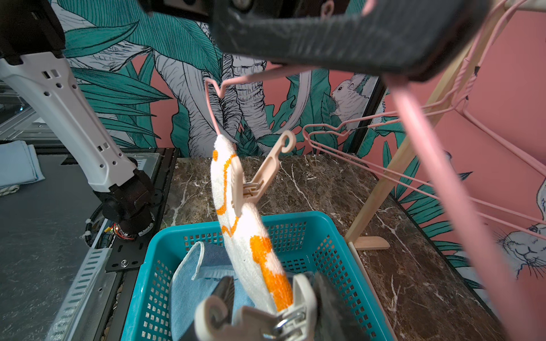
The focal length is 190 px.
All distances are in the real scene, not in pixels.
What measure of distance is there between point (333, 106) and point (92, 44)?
726mm

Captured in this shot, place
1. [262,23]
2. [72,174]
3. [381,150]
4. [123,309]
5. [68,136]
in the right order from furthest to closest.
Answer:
[381,150], [72,174], [123,309], [68,136], [262,23]

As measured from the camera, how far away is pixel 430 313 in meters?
0.400

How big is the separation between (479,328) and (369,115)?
0.626 meters

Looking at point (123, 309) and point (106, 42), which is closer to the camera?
point (123, 309)

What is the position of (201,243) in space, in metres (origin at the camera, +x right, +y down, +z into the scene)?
(-0.127, 0.118, 0.353)

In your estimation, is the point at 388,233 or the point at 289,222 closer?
the point at 289,222

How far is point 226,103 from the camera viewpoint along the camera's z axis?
2.060 feet

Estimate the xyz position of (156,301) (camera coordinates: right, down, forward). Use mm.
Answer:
(-177, 183, 296)

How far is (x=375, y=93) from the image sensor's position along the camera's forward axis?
2.325ft

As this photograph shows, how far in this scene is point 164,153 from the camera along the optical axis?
2.185 feet

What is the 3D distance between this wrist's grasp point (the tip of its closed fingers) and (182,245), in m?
0.325

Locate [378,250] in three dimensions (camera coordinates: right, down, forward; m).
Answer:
(0.281, 0.182, 0.494)

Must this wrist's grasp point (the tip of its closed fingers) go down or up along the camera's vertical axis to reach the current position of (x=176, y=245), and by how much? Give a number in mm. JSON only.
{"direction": "down", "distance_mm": 73}

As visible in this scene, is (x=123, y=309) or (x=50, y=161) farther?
(x=50, y=161)

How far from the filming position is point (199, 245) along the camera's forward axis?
366mm

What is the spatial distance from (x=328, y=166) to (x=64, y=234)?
75.8cm

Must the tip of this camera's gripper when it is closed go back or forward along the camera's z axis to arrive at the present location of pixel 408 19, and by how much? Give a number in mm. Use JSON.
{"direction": "back", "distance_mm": 57}

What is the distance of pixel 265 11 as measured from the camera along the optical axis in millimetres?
72

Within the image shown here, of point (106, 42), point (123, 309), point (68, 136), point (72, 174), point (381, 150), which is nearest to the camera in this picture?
point (68, 136)

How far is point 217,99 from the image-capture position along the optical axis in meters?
0.616

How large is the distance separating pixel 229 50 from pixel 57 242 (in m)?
0.577

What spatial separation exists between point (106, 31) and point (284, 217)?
0.597 m

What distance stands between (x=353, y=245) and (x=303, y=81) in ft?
1.610

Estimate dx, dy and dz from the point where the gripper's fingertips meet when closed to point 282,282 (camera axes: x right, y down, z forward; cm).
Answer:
(0.7, 0.9, 1.9)

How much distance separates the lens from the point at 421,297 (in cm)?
42.1

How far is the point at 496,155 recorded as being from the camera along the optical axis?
0.425 metres
